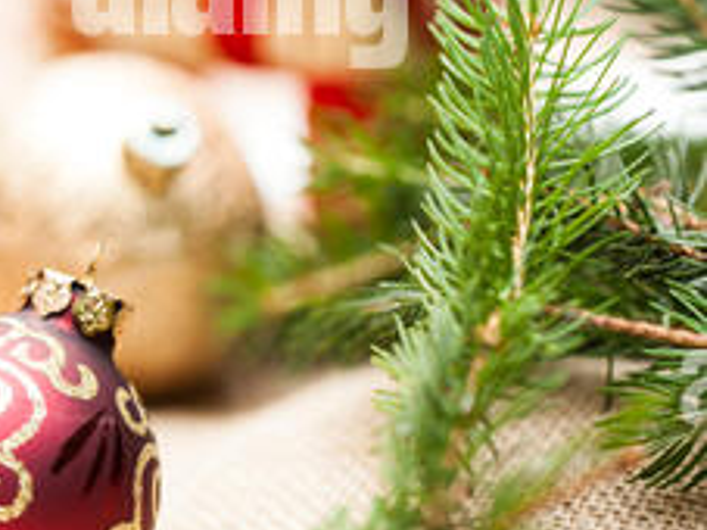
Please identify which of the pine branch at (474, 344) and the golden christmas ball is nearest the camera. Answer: Pretty sure it's the pine branch.
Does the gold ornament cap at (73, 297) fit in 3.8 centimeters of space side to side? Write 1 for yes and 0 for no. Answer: 1
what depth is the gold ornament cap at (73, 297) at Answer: Its depth is about 51.8 centimeters.
